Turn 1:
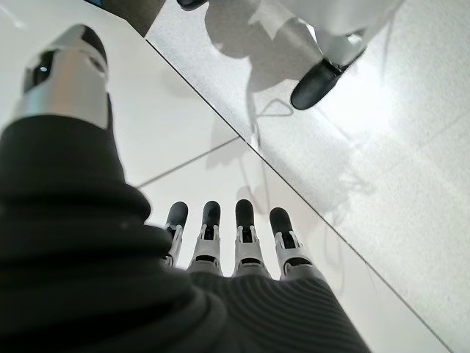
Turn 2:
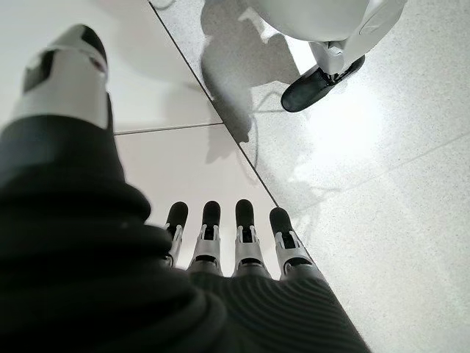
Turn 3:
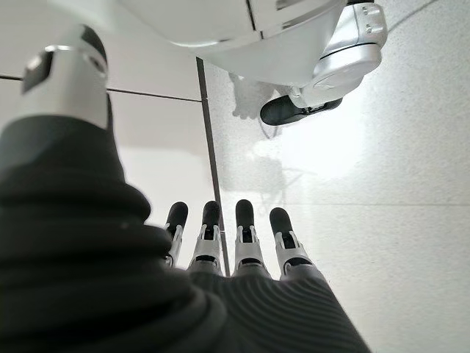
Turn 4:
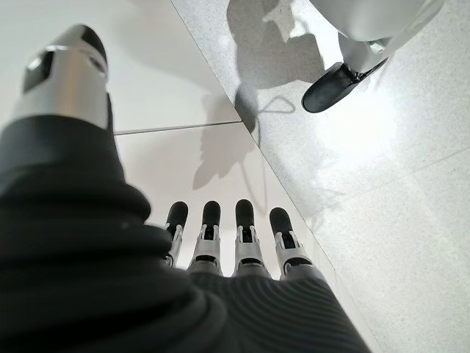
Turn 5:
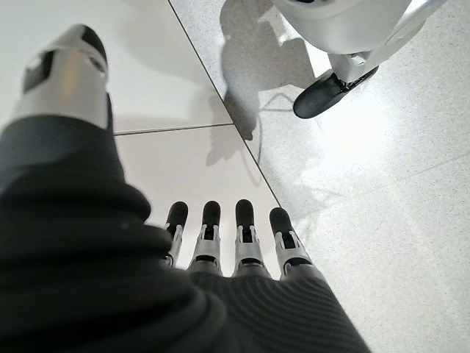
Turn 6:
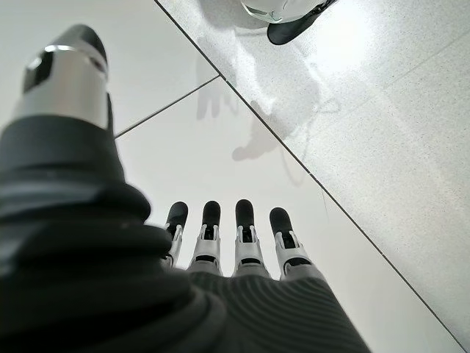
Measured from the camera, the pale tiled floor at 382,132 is 0.628 m away.
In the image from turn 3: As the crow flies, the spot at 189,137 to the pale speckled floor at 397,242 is 0.582 m.
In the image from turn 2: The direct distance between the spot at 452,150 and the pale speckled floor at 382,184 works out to 0.149 m.
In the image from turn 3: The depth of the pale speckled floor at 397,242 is 0.602 m.
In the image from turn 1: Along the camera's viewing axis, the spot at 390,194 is 0.565 m out.
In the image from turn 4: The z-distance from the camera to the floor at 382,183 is 0.558 m.
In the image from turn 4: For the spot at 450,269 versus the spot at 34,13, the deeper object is the spot at 450,269.
